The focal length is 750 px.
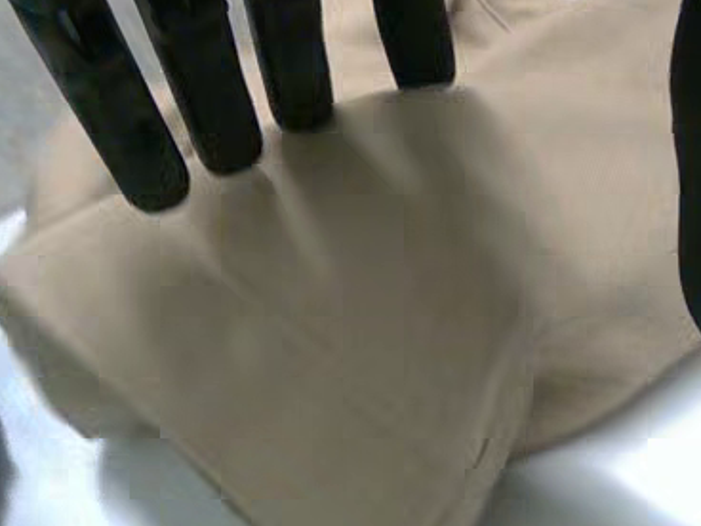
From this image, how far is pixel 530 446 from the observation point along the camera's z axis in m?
0.19

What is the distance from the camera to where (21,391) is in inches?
13.17

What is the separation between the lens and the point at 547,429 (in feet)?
0.61

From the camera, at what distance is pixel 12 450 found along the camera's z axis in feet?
0.97
